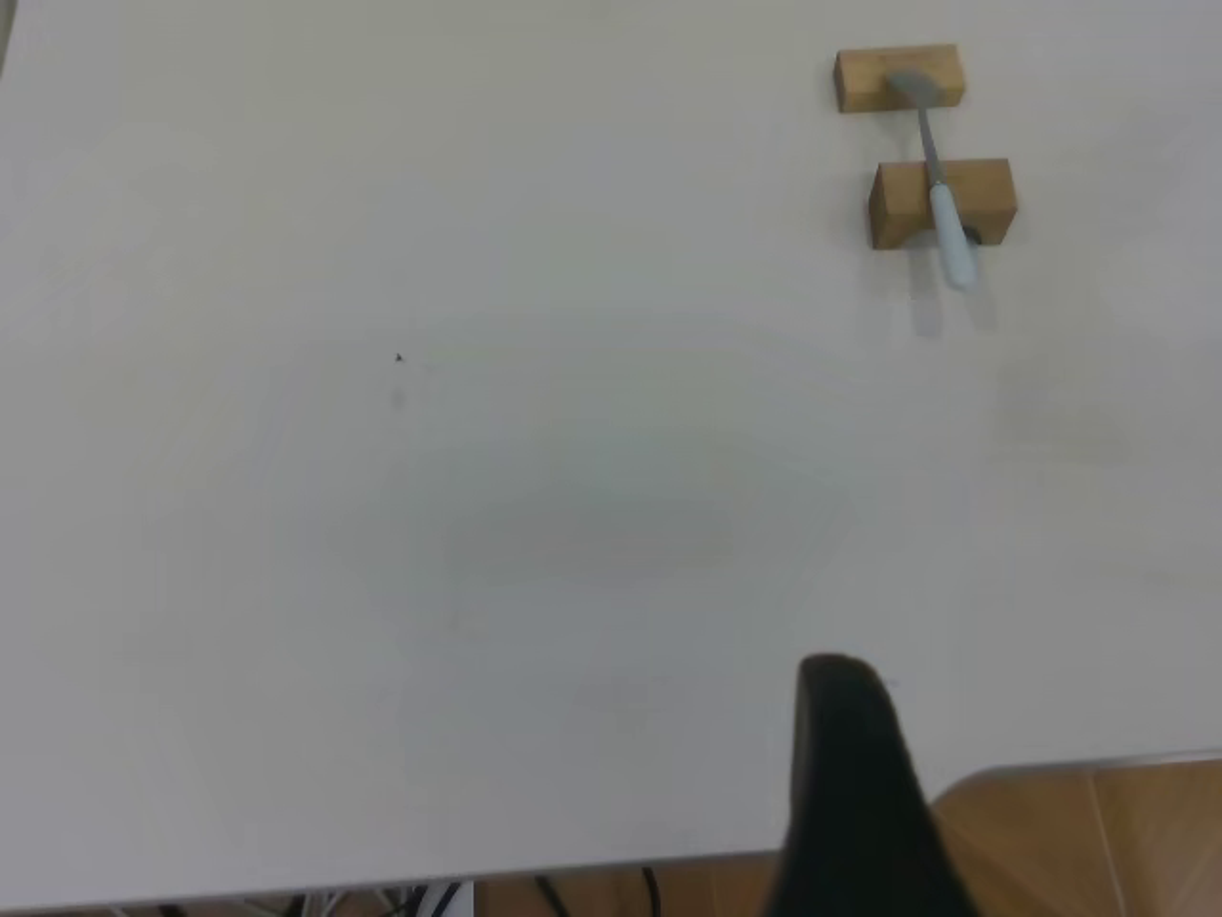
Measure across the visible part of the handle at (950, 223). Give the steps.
Real span ≈ 5.1 cm
Edges: (943, 184), (964, 289)
Span in pixels = √((964 − 943)² + (289 − 184)²) = 107 px
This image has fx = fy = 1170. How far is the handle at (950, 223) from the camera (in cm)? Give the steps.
Depth = focal length × real span ÷ span in pixels = 1170 × 5.1 ÷ 107 = 55.8 cm
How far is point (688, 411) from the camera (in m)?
0.53
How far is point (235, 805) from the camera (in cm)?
46.3
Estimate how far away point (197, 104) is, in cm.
62.4
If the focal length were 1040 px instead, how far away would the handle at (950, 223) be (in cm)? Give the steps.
Depth = focal length × real span ÷ span in pixels = 1040 × 5.1 ÷ 107 = 49.6 cm
